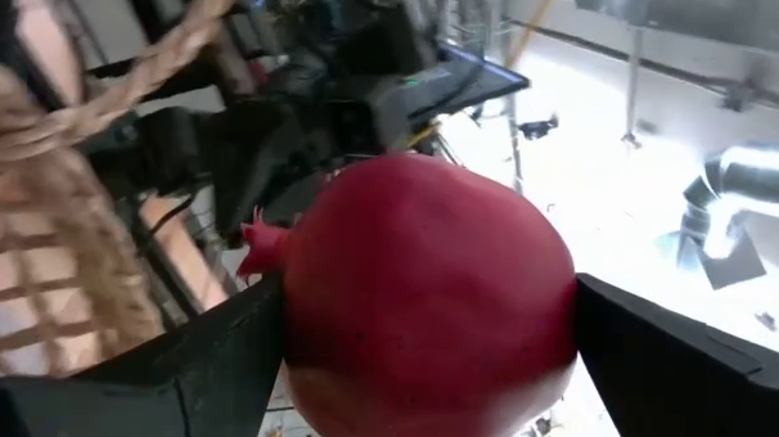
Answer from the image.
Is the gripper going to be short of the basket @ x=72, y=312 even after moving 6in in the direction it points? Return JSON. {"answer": false}
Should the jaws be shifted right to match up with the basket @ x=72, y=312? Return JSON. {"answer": false}
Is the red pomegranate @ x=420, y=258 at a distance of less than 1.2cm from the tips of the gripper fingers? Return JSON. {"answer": false}
